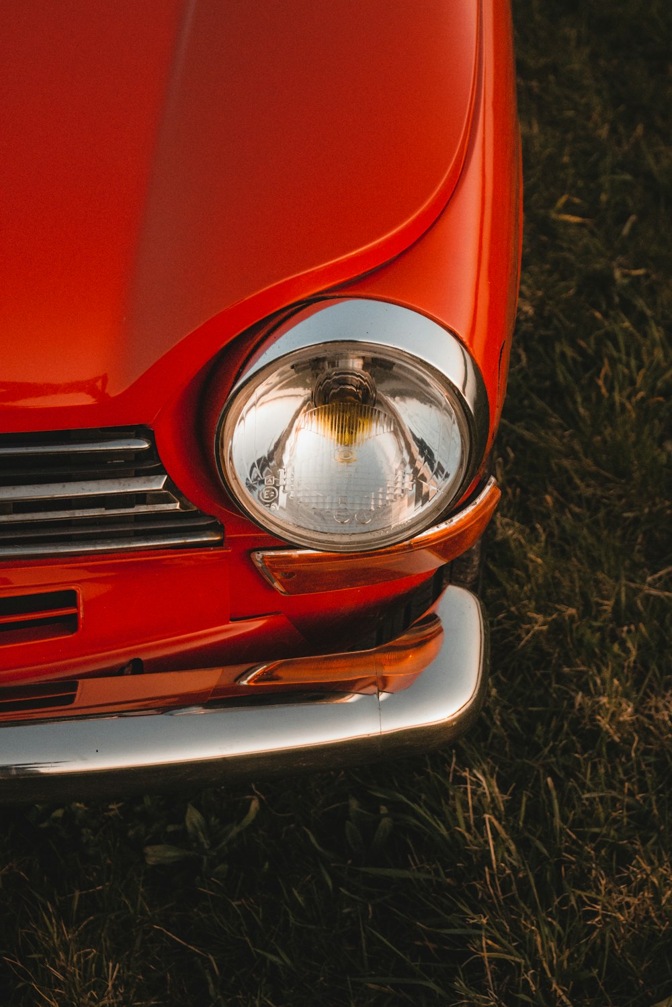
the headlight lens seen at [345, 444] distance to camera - 97 centimetres
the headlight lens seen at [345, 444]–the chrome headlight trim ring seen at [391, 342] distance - 9 centimetres
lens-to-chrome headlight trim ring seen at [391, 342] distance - 93 centimetres
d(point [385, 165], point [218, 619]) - 37 centimetres
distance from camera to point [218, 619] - 106 centimetres
